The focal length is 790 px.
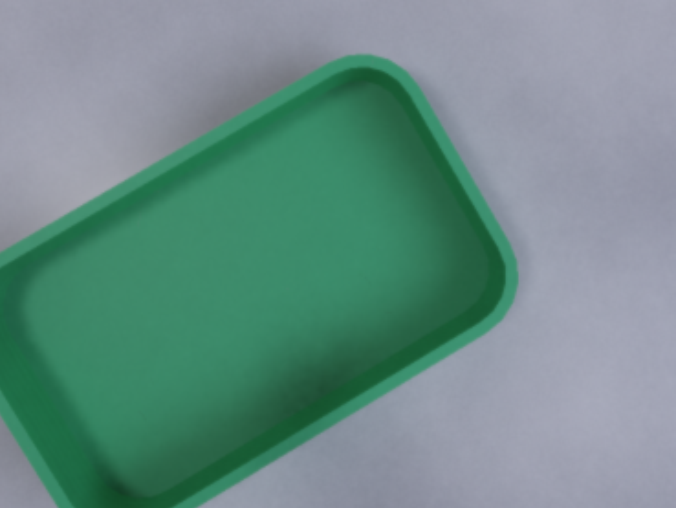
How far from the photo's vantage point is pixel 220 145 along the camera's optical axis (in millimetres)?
203

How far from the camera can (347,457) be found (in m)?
0.223

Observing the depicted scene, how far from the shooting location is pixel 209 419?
219mm

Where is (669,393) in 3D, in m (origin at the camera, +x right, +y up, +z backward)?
(0.095, -0.040, -0.223)

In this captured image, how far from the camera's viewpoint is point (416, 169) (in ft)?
0.708

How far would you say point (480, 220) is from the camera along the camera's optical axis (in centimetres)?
19.8

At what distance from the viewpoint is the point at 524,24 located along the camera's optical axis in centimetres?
21.7

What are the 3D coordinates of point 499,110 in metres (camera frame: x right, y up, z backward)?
(0.045, 0.040, -0.218)

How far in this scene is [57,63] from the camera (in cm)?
21.6

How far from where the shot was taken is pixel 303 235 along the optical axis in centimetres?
21.7
